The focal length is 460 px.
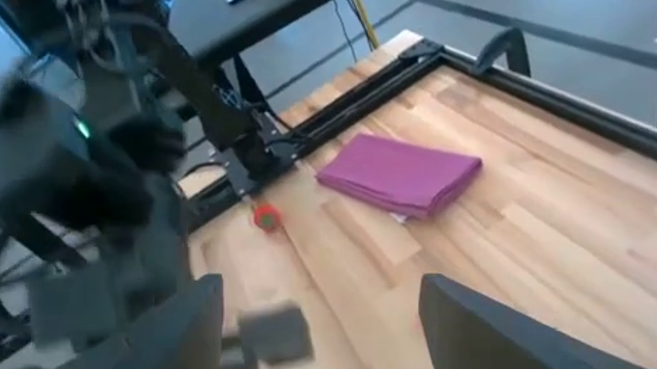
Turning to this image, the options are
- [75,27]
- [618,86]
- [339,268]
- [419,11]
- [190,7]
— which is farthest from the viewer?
[419,11]

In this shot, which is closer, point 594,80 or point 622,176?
point 622,176

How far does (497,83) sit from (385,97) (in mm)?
186

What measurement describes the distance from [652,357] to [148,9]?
575mm

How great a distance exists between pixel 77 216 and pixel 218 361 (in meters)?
0.176

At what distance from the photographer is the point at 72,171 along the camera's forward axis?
215 mm

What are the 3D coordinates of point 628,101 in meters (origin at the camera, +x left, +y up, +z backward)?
(-1.073, 0.295, -1.749)

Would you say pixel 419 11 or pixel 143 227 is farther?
pixel 419 11

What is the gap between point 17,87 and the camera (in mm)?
240

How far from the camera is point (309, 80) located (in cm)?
277.6

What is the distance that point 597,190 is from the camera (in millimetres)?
531

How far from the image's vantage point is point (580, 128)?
60.3cm

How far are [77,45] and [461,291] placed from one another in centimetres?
38.9

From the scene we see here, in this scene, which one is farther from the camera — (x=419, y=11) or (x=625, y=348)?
(x=419, y=11)

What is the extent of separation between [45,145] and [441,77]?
695 millimetres

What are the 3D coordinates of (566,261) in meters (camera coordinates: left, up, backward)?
(-0.243, -0.080, -0.485)

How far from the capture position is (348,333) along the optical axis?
522 millimetres

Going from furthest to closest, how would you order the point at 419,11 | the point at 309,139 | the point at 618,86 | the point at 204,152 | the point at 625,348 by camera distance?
the point at 419,11, the point at 618,86, the point at 204,152, the point at 309,139, the point at 625,348

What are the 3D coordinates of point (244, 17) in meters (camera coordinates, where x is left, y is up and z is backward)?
(0.186, 0.367, -1.005)

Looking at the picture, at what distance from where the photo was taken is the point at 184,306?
0.270 ft

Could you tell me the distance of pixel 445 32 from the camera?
8.590 feet

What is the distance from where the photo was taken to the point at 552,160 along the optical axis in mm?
585

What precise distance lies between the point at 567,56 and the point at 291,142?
67.28 inches
